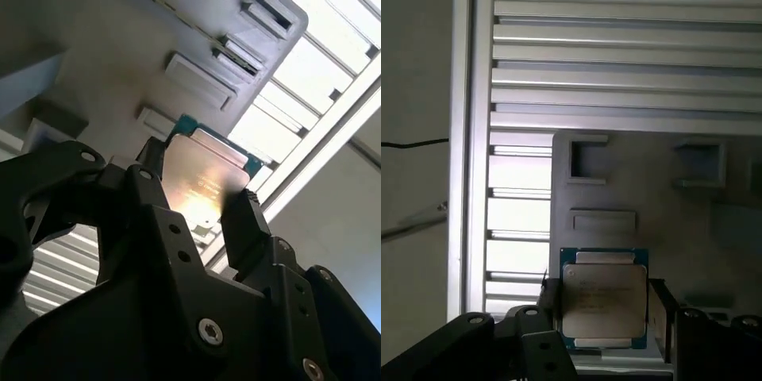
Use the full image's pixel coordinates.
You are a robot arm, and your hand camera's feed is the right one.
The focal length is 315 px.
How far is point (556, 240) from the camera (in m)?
0.286
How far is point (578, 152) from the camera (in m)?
0.283
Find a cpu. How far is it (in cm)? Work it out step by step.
Pixel: (605, 298)
Edges: (601, 348), (604, 249)
Apparent size = √((604 - 601)² + (348 - 249)²) = 99 px
Actual size ≈ 4.9 cm
Depth = focal length · actual size / apparent size = 315 · 4.9 / 99 = 15.6 cm
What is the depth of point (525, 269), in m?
0.296
